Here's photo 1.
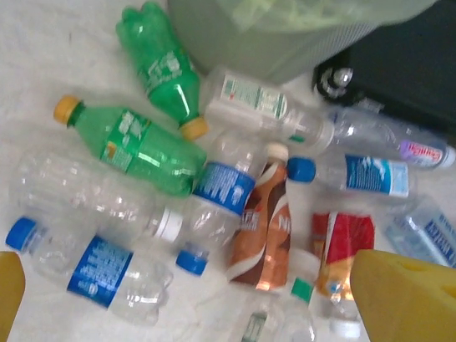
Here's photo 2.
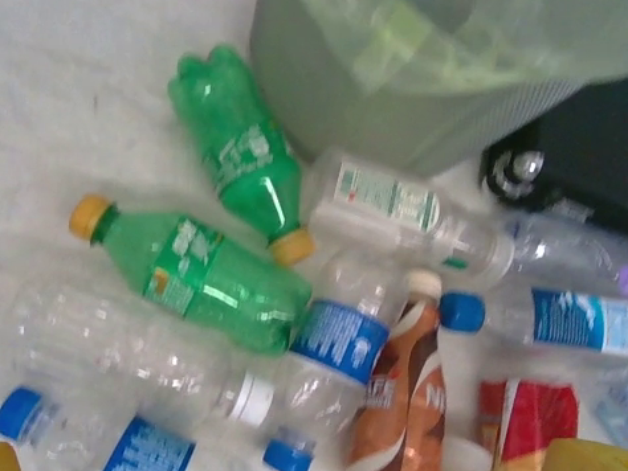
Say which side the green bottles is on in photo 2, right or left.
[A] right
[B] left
[B] left
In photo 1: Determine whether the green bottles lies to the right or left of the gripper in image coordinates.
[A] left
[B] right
[A] left
